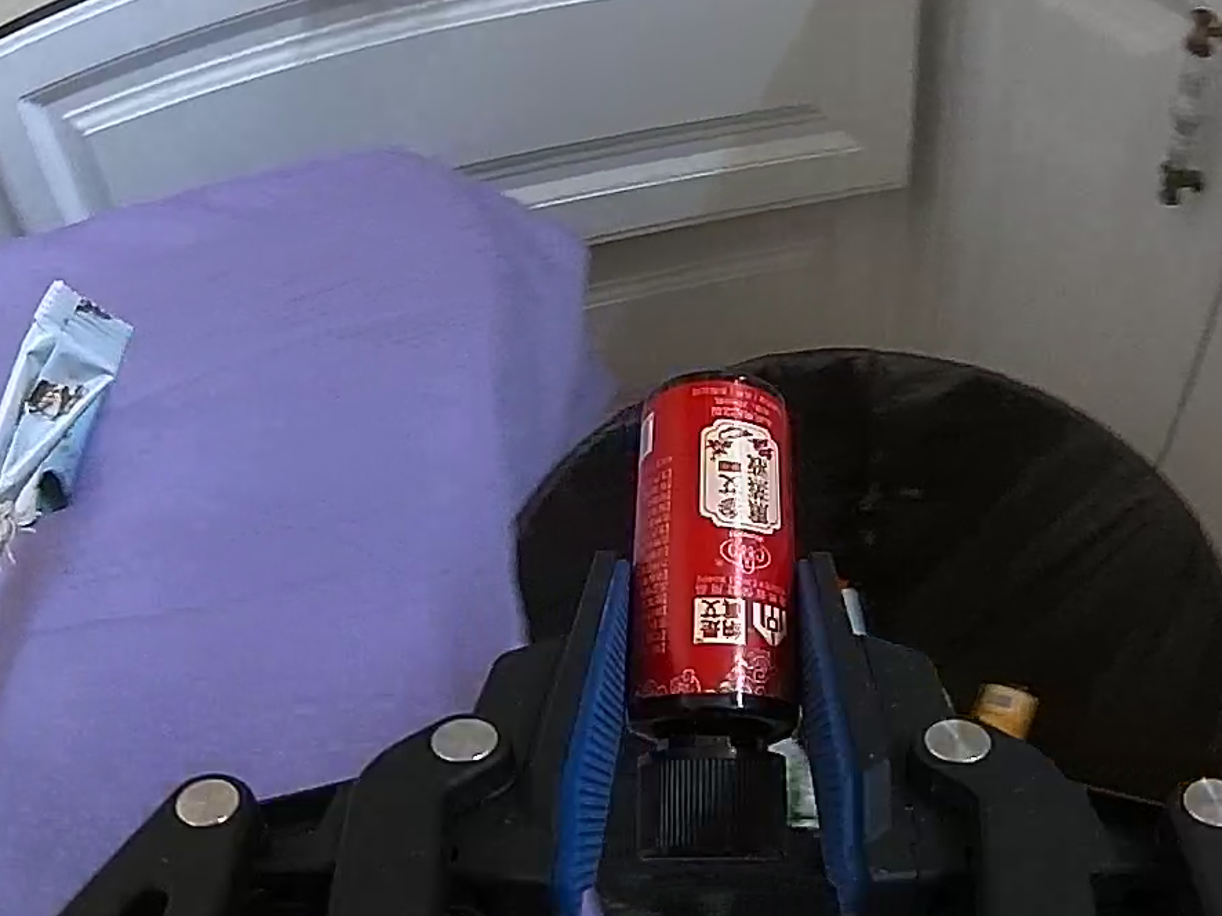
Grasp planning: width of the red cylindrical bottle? ~2.3 cm.
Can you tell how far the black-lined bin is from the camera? ~31.9 cm.
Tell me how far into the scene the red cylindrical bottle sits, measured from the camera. ~11.3 cm.
